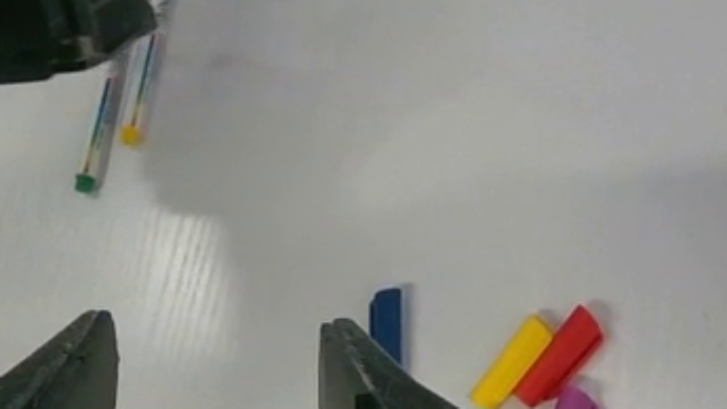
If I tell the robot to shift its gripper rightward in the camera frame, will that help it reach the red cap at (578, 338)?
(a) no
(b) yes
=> b
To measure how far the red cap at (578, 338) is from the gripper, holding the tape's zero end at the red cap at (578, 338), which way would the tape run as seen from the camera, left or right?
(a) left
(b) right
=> a
